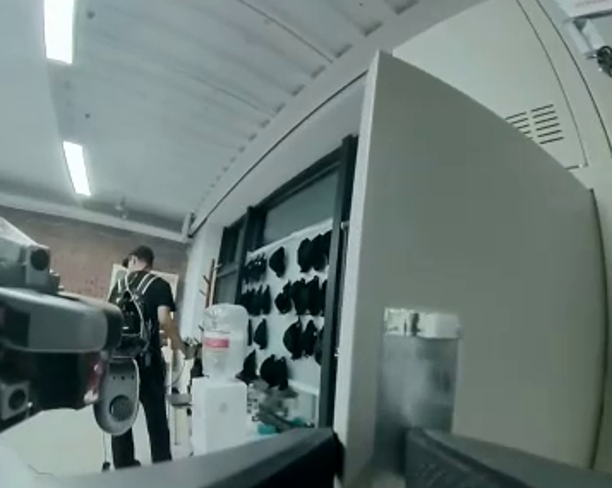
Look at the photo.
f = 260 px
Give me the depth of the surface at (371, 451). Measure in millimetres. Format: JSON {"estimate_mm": 79}
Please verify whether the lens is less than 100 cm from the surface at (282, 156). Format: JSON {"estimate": false}
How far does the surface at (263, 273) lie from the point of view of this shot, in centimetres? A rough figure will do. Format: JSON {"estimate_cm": 259}
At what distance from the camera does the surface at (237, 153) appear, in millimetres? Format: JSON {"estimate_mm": 2768}
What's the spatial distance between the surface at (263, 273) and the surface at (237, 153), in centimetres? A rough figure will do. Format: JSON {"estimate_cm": 128}
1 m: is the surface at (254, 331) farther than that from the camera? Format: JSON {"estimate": true}
